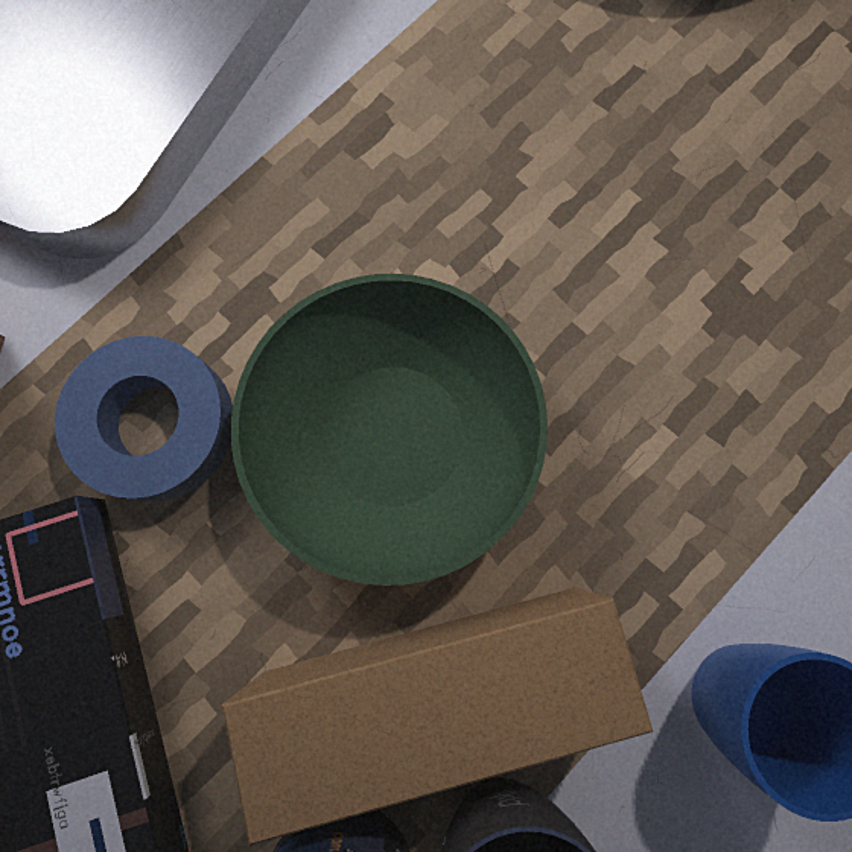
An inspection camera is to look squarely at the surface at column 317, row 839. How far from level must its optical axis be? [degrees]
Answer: 0
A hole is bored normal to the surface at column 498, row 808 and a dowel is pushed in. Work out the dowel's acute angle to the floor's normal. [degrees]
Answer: 86
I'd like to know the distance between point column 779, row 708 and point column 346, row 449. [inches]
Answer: 8
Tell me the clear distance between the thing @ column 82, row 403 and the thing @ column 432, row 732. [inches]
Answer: 3
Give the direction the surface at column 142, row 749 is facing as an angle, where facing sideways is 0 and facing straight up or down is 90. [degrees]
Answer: 2
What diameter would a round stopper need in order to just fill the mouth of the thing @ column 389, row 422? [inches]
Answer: 4
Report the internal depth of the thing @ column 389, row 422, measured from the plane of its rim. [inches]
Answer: 1
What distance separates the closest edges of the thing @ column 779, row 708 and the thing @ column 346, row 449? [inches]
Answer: 3
